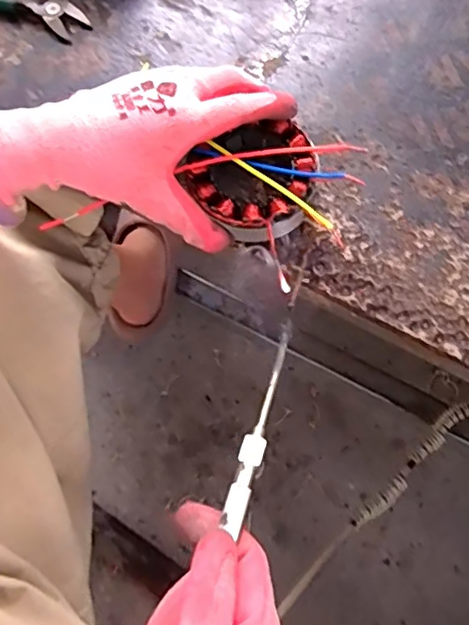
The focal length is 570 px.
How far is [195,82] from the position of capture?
1.111 ft

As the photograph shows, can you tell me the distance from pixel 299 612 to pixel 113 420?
0.378 metres

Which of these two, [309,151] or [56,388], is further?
[56,388]

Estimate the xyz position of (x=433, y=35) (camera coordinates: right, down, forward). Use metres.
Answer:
(0.162, -0.225, 0.417)

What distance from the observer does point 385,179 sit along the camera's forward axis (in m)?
0.396

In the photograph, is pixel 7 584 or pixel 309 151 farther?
pixel 7 584

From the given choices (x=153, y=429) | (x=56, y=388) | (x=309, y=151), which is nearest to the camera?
(x=309, y=151)

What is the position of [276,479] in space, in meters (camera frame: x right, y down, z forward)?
(0.066, 0.219, 0.853)

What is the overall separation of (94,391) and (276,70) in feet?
2.105

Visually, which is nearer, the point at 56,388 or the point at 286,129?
the point at 286,129

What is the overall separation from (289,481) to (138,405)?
9.96 inches

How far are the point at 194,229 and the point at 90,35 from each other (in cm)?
20.5

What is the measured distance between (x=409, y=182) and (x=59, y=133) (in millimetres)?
234

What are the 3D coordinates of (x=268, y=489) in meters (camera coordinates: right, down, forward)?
(0.056, 0.235, 0.864)

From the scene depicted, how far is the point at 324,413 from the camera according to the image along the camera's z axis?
90.3 centimetres

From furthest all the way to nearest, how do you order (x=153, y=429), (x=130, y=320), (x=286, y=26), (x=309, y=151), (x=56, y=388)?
1. (x=153, y=429)
2. (x=130, y=320)
3. (x=56, y=388)
4. (x=286, y=26)
5. (x=309, y=151)

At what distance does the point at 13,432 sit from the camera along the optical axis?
0.454 m

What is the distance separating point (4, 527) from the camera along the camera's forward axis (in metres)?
0.445

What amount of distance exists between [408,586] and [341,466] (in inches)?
6.69

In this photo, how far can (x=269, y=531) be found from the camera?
86.8 centimetres

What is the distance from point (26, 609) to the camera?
437mm

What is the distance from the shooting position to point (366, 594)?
820mm

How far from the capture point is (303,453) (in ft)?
2.832
